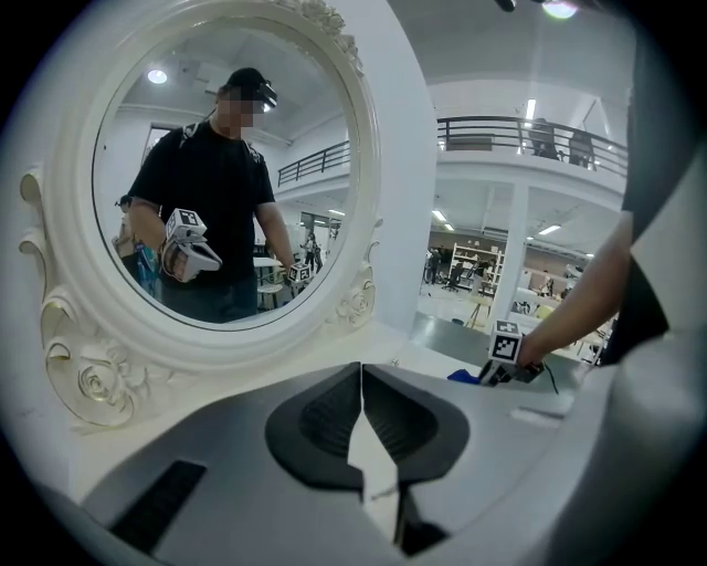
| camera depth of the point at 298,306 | 31.8 cm. |
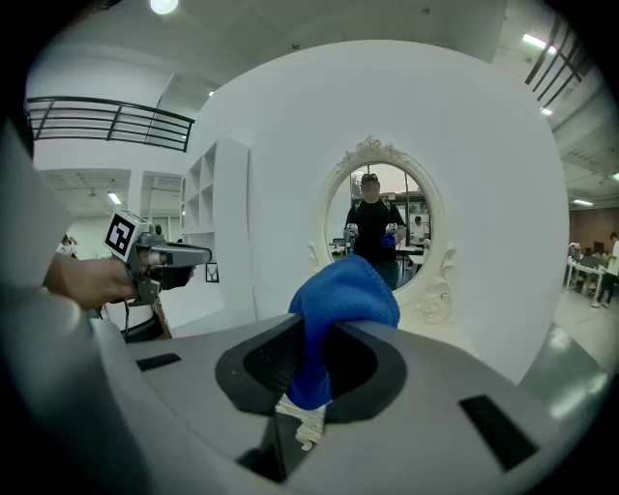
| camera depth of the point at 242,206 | 96.8 cm. |
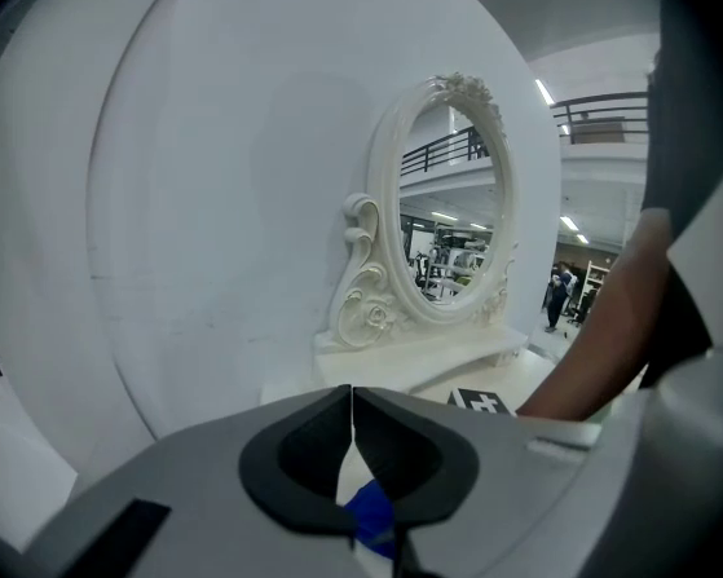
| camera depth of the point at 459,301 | 57.4 cm. |
